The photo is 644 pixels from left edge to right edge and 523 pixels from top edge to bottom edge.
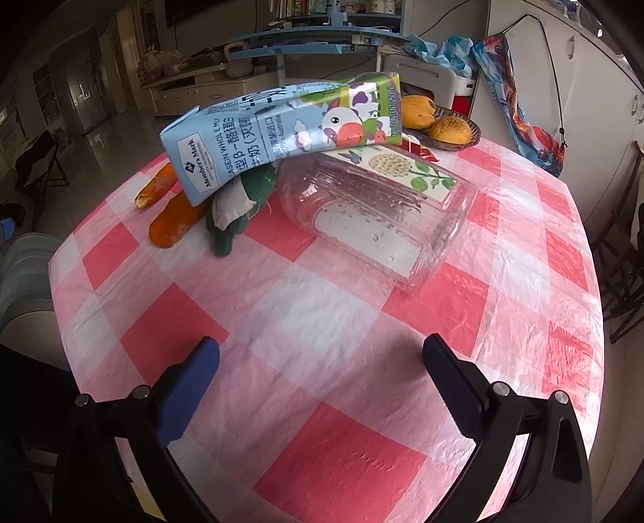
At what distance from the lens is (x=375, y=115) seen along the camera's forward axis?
10.9 centimetres

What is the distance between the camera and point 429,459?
0.247 ft

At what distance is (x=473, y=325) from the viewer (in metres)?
0.12

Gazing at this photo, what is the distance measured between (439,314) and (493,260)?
0.221 ft

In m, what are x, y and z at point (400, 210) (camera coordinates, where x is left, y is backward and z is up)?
(-0.034, -0.103, 0.023)

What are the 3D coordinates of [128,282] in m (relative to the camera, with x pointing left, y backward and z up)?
(0.136, -0.135, -0.013)

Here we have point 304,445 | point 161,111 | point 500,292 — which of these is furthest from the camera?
point 161,111

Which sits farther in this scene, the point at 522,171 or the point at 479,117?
the point at 479,117

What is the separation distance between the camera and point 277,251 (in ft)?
0.49

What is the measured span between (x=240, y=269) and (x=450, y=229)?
115 mm

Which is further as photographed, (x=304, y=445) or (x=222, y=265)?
(x=222, y=265)

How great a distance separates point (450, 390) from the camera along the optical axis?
3.03 inches

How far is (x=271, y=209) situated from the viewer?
0.573 ft

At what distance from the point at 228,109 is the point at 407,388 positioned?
0.16 metres

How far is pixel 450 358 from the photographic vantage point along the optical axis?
82 millimetres

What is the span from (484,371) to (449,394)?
4.1 centimetres

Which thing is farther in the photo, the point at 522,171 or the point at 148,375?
the point at 522,171

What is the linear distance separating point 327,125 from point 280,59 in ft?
4.88

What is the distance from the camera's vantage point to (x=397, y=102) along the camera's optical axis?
10.8 cm

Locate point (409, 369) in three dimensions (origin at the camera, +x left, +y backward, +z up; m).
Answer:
(-0.042, -0.105, -0.051)

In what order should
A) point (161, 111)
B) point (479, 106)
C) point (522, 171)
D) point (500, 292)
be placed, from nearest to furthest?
point (500, 292) < point (522, 171) < point (479, 106) < point (161, 111)

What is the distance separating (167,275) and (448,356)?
16.4cm

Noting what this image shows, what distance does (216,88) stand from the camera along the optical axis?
118.9 cm
